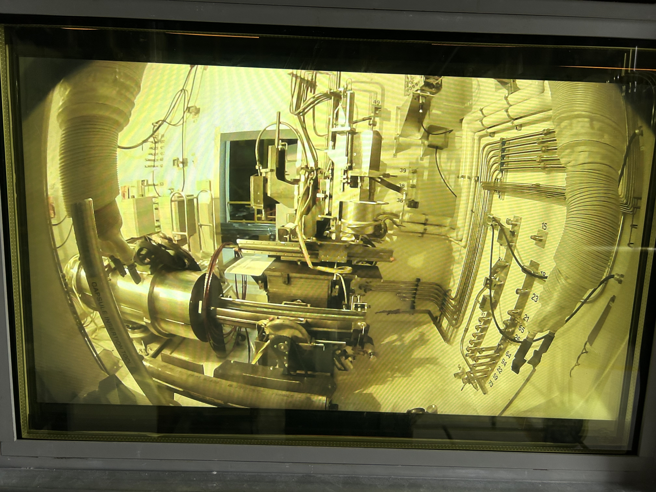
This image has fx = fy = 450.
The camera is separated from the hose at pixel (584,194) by 1.7 m.
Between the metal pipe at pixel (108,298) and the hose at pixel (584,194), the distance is 1.9 m.
